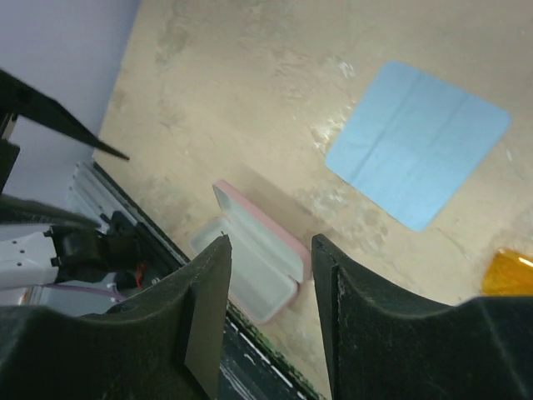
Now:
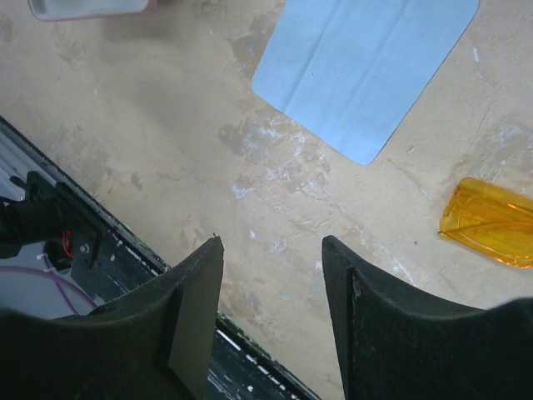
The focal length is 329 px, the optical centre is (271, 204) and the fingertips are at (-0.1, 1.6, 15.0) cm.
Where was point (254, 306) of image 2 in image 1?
[309, 346]
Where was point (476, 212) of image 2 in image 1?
[512, 277]
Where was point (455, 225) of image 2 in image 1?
[494, 286]
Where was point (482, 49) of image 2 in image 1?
[514, 152]
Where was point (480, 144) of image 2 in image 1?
[514, 222]
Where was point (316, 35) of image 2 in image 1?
[381, 130]
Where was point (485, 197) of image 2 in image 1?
[519, 265]
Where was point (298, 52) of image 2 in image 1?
[365, 140]
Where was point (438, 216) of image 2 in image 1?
[479, 277]
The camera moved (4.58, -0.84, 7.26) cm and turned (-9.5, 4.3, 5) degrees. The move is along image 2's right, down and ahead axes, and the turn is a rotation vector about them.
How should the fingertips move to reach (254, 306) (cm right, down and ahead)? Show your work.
Match in image 1: (309, 346)
Lens distortion: small
With the camera's turn undone = (309, 346) rotated by (9.5, -4.3, -5) degrees = (292, 282)
Parallax in x = 292 - 254 = 38 px
Pixels from centre = 292 - 271 = 21 px
Depth = (focal length × move right - pixels from centre × move ahead) / parallax = (329 × 4.58 - 21 × 7.26) / 38 = (1506.82 - 152.46) / 38 = 1354.36 / 38 = 35.6 cm
Right of the camera = (x - centre x) × depth / focal length = (254 - 271) × 35.6 / 329 = -1.8 cm
Down from the camera = (y - centre y) × depth / focal length = (306 - 204) × 35.6 / 329 = 11.0 cm
From the fingertips = (right, down, depth) - fingertips = (-1.8, 11.0, 35.6) - (-0.1, 1.6, 15.0) = (-1.7, 9.4, 20.6) cm
Is that point where the fingertips would close? no
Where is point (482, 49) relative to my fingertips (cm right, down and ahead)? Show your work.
Match in image 1: (514, 152)
Lens distortion: small
With the camera's turn undone = (514, 152) rotated by (9.5, -4.3, -5) degrees = (480, 78)
Parallax in y = 78 - 49 = 29 px
Pixels from centre = 78 - 204 = -126 px
Depth = (focal length × move down - pixels from centre × move ahead) / parallax = (329 × (-0.84) - (-126) × 7.26) / 29 = (-276.36 - (-914.76)) / 29 = 638.4 / 29 = 22.0 cm
Right of the camera ≈ 14.4 cm
Down from the camera ≈ -10.5 cm
From the fingertips = (right, down, depth) - fingertips = (14.4, -10.5, 22.0) - (-0.1, 1.6, 15.0) = (14.5, -12.1, 7.0) cm
Is that point where the fingertips would close? no
